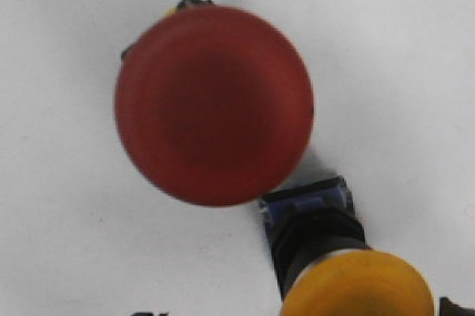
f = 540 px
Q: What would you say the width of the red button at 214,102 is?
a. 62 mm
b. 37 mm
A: b
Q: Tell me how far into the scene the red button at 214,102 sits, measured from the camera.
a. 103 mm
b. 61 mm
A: a
